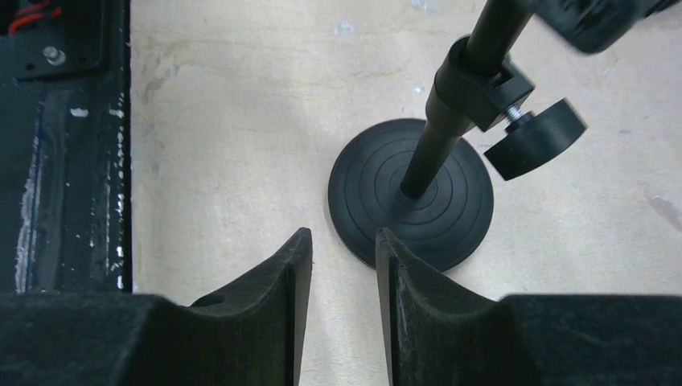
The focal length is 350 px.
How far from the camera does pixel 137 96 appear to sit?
277mm

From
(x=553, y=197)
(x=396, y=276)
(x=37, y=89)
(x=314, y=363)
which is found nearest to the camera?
(x=396, y=276)

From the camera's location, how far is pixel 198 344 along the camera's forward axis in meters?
0.05

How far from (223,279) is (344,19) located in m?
0.23

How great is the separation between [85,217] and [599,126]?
0.38m

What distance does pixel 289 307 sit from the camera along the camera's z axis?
101 millimetres

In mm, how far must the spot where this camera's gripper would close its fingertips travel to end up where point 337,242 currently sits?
91

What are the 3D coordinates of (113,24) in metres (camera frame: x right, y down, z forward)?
(-0.198, -0.148, 0.293)

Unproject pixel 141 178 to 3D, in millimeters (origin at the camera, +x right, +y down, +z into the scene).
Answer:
(-152, -15, 256)

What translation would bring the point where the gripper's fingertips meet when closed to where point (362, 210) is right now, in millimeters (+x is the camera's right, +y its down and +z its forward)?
(11, -8, 81)

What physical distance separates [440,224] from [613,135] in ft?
0.51

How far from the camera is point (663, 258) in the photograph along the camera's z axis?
0.757ft

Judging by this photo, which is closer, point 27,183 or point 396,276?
point 396,276

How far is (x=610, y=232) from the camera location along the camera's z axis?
237 millimetres

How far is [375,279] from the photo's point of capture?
0.759ft

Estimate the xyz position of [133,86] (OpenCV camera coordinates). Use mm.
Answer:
(-174, -91, 280)

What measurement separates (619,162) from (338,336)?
0.24 m

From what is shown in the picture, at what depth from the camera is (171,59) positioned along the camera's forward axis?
287mm

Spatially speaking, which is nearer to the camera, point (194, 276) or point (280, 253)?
point (280, 253)

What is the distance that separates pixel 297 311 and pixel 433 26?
0.27m

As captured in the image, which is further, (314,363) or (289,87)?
(289,87)

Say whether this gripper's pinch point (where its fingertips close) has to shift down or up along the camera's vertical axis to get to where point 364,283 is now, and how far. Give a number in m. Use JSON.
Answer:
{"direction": "down", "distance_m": 0.041}

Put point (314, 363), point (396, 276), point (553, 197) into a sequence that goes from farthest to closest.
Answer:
point (553, 197) > point (314, 363) > point (396, 276)

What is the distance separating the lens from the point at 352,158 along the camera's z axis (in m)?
0.25

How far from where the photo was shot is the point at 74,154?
0.26m

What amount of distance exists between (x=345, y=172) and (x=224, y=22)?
0.580 feet

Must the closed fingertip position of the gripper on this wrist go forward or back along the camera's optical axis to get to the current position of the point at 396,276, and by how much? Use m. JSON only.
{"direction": "back", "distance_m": 0.048}
